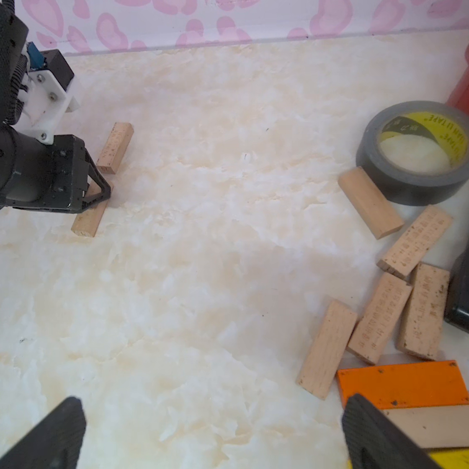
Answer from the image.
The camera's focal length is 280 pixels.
Question: Between saying the loose blocks is on the photo's right and saying it is on the photo's left, which is accurate, the first or the second?
Answer: the first

Question: Between saying the loose blocks is on the photo's right and saying it is on the photo's left, which is the mistake, the first or the second?
Answer: the second

